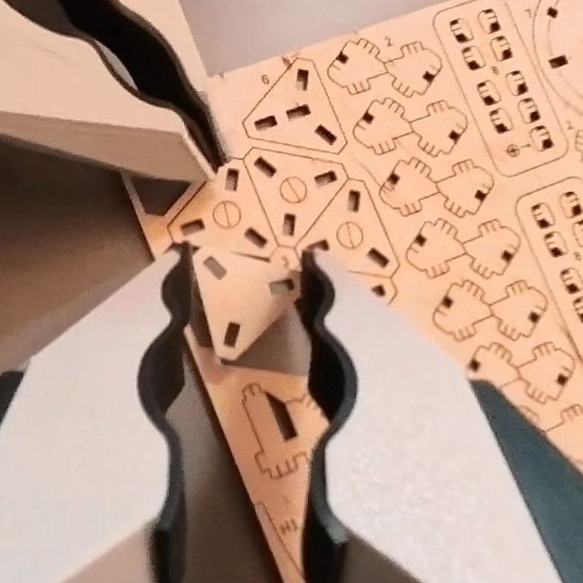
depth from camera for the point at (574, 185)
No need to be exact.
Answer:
I'd say 19 cm.
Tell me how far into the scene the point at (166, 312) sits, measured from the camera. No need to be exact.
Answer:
Estimated at 11 cm.
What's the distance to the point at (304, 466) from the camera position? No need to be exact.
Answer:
16 cm.
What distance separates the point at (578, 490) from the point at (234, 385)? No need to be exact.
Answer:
It comes to 10 cm.
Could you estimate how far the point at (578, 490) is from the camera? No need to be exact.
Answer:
Close to 8 cm.
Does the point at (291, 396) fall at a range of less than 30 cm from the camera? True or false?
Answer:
True.
